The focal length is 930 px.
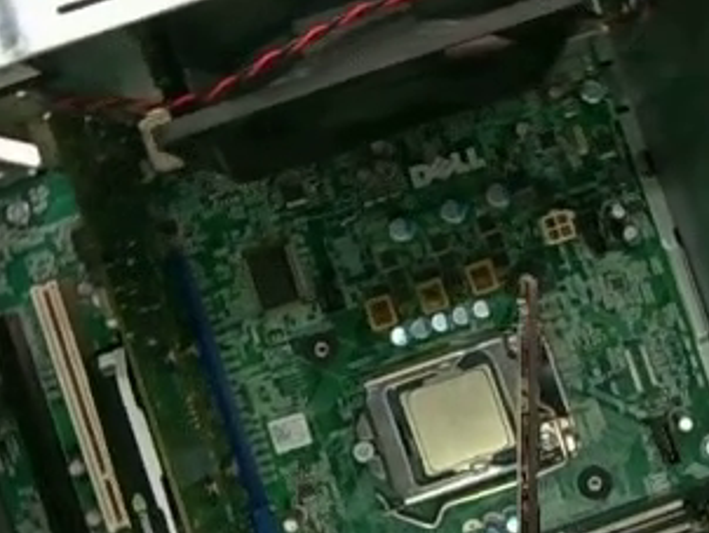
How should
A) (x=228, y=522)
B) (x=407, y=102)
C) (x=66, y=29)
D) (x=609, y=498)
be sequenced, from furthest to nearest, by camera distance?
(x=609, y=498) > (x=228, y=522) > (x=407, y=102) > (x=66, y=29)

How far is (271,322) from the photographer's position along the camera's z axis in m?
0.333

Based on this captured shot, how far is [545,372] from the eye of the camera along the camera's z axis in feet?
1.054

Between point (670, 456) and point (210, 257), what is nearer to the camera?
point (670, 456)

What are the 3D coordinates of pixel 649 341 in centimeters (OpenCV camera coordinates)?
(10.4, 2.7, 32.0)

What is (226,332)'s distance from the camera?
334mm

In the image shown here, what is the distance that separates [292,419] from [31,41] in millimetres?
185

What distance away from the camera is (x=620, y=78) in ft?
1.068

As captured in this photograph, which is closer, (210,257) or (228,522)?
(228,522)

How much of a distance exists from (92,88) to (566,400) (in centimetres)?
19.2

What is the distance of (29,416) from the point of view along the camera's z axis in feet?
1.102

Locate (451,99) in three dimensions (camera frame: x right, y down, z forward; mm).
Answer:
(28, -47, 261)

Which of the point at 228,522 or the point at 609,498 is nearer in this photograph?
the point at 228,522

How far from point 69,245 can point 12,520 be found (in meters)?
0.096

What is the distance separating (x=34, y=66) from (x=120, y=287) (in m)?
0.095

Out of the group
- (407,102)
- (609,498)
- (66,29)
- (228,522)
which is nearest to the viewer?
(66,29)

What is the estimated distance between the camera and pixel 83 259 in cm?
33.8

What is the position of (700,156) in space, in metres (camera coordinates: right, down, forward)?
(0.104, -0.033, 0.269)

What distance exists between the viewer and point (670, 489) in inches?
12.57

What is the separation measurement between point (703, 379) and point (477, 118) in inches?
4.80

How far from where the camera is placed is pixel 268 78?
18.6 centimetres

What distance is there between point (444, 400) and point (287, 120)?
0.136m

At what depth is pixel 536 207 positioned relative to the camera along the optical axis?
32.3cm
